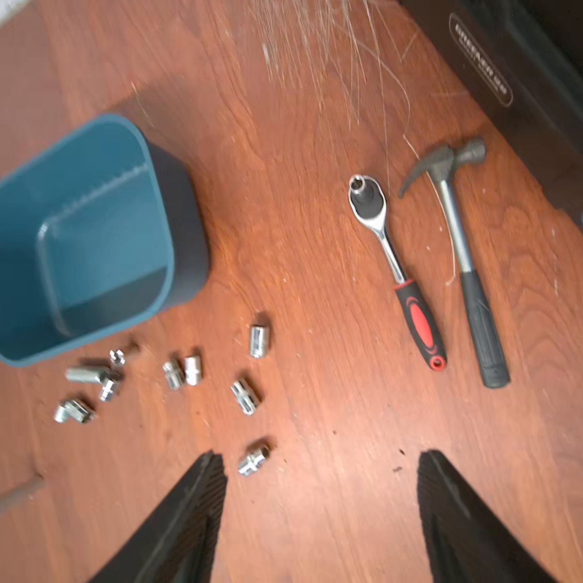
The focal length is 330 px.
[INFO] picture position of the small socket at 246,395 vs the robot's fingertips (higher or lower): higher
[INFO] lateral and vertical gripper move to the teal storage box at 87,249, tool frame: left by 265 millimetres, then down by 37 millimetres
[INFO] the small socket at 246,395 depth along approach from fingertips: 161 millimetres
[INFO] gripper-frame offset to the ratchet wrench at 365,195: right by 27 millimetres, then up by 37 millimetres, then forward by 185 millimetres
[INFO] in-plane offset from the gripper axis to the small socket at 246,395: left by 74 millimetres, then down by 125 millimetres
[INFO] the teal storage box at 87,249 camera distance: 359 millimetres
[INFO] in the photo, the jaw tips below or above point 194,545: above
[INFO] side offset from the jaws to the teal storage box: left by 265 millimetres
